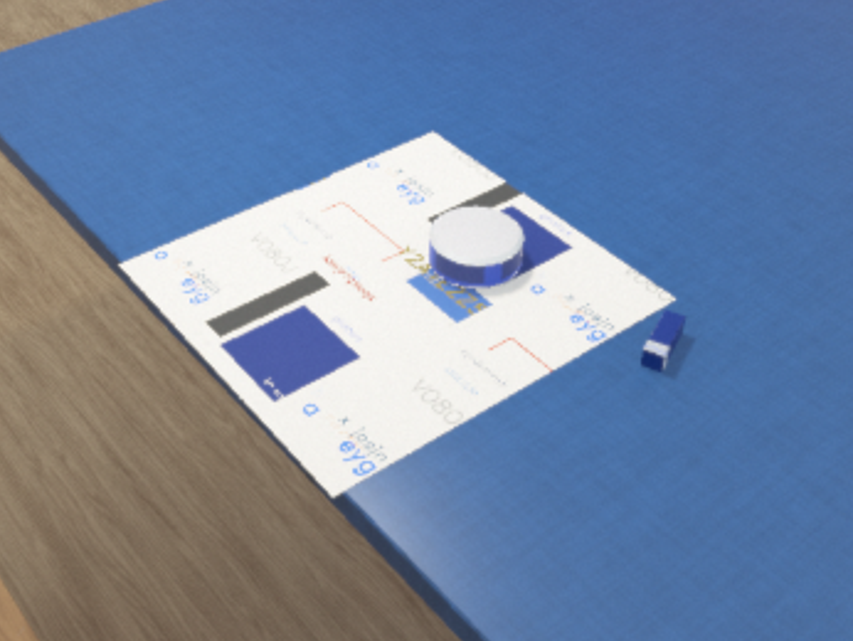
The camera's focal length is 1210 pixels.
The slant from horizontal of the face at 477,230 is 0 deg.
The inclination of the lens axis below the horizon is 42 deg.
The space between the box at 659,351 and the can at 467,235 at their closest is 136 millimetres.
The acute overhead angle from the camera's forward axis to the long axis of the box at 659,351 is 26 deg.
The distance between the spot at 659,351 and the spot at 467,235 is 201 millimetres.
